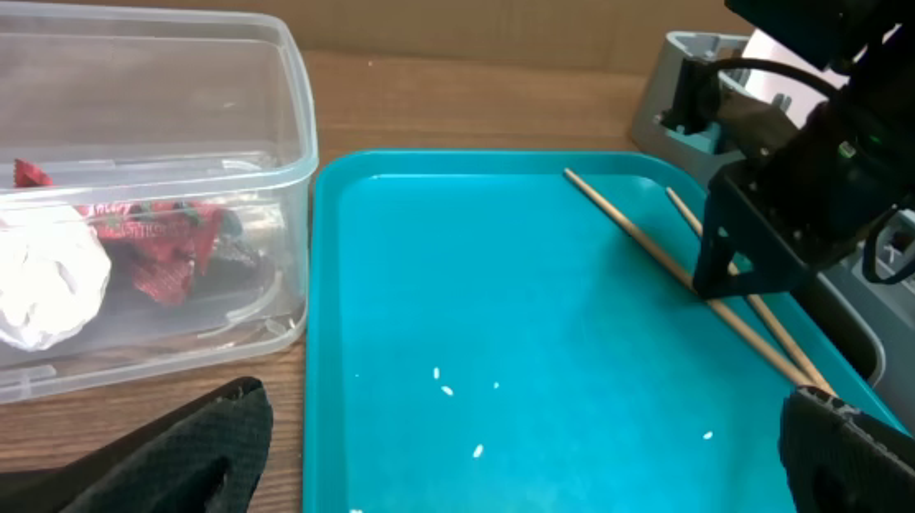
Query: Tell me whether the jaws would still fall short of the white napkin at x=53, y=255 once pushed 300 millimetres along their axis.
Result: no
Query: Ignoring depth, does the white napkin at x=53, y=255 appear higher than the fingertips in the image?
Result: yes
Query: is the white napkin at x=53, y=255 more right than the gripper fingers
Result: no
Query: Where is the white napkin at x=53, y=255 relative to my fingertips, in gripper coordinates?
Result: left by 200 millimetres, down by 40 millimetres, forward by 123 millimetres
